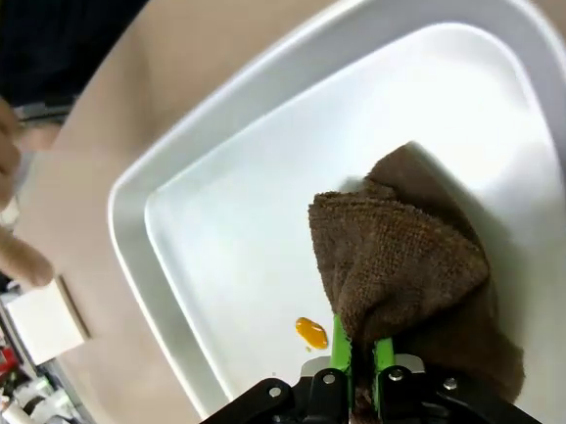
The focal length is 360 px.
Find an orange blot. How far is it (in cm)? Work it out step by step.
Location: (312, 331)
Endpoints: (299, 317), (325, 349)
Apparent size = sqrt((325 - 299)^2 + (349 - 317)^2) = 41 px
Real size: about 2.4 cm
Depth = focal length * real size / apparent size = 360 * 2.4 / 41 = 21.1 cm
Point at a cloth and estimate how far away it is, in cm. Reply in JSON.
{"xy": [403, 263], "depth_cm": 11.5}
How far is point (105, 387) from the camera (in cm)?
52.3
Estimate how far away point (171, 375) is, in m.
0.331
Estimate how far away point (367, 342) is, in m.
0.118
